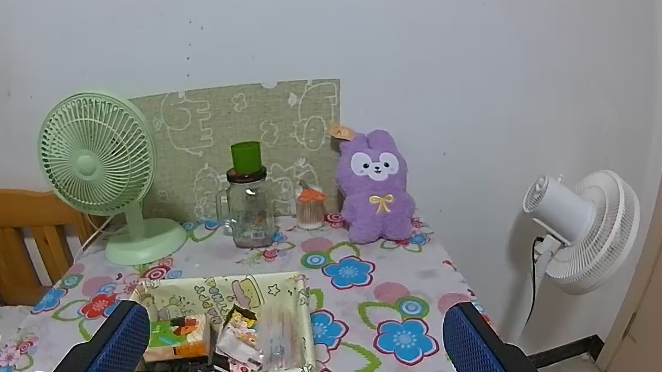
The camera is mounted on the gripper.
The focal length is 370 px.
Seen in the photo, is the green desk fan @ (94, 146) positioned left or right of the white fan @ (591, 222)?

left

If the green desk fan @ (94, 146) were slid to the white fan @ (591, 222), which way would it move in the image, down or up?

down

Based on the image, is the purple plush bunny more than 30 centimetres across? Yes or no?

no

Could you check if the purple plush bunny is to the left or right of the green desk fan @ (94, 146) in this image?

right

